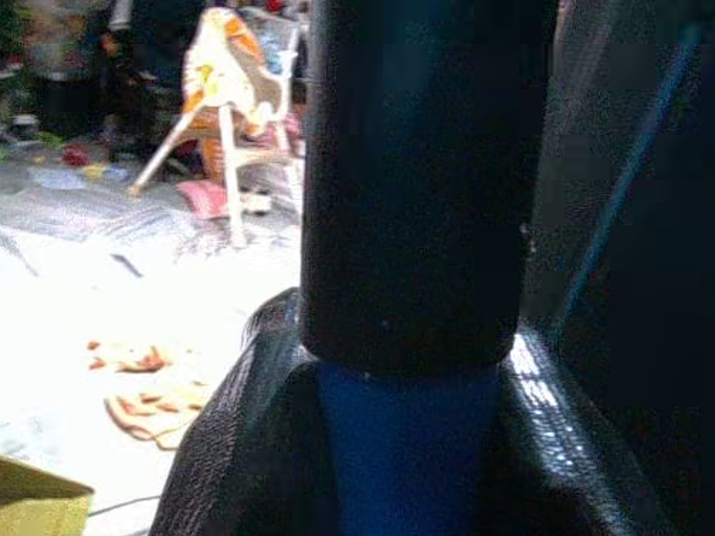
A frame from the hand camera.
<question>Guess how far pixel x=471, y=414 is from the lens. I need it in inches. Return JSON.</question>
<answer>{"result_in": 2.5}</answer>
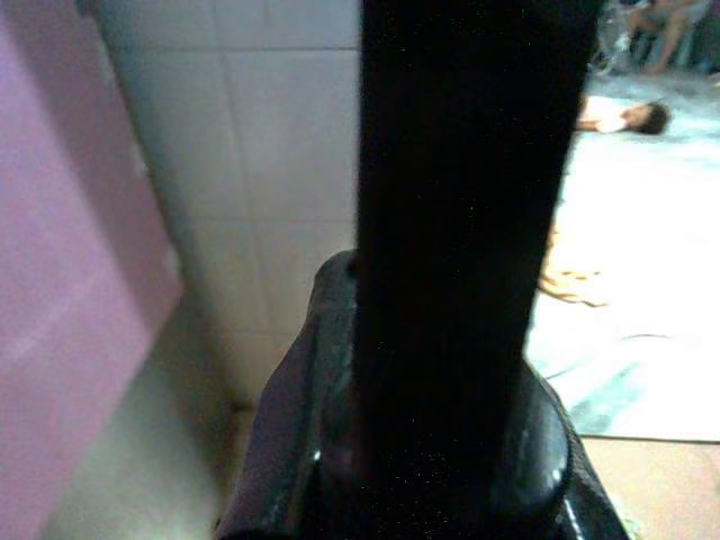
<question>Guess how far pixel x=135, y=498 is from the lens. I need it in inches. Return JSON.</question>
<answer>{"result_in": 19.5}</answer>
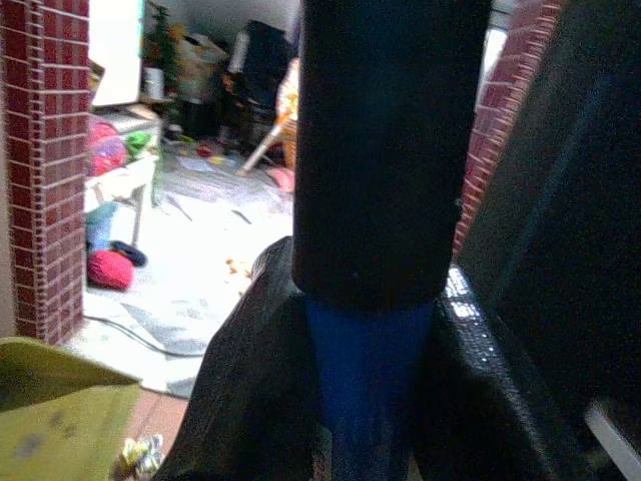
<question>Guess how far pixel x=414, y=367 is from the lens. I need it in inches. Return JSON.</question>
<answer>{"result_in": 2.5}</answer>
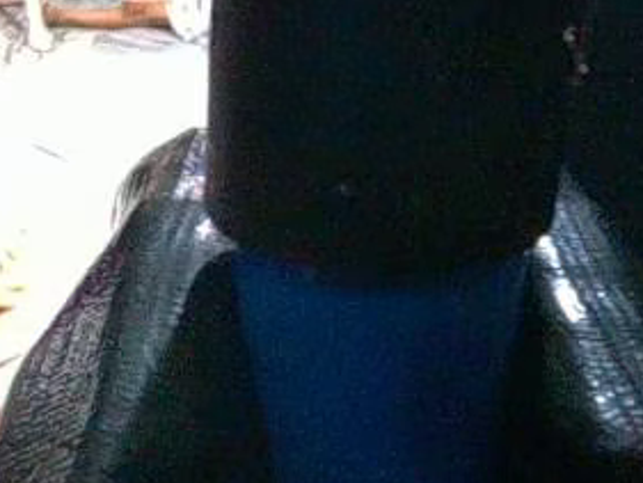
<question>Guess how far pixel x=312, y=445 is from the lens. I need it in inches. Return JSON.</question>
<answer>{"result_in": 2.7}</answer>
